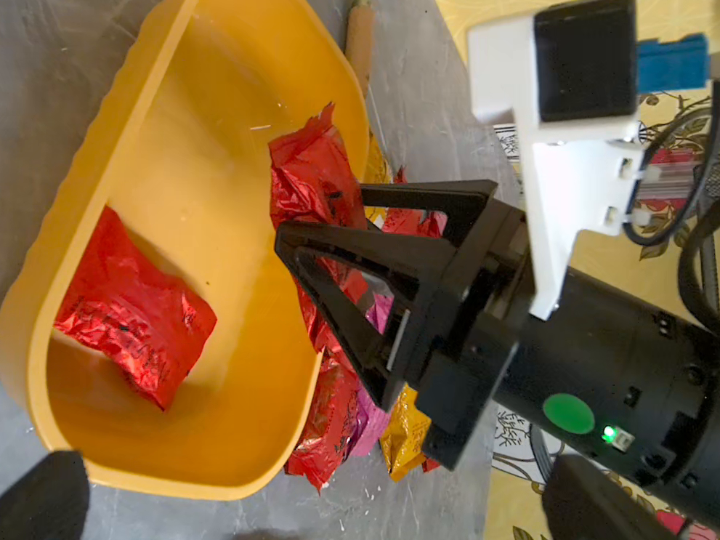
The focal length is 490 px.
How much left-right adjustment before the fingers are lined up with the wooden handle at 364,16 in m? Roughly is fine.
right 0.05
Project the fingertip-to-wooden handle at 364,16 vector onto the approach axis: how long is it in m? Roughly is fine. Just the number.
0.40
which way in the cam pic up or down so the jaws face the wooden handle at 364,16
up
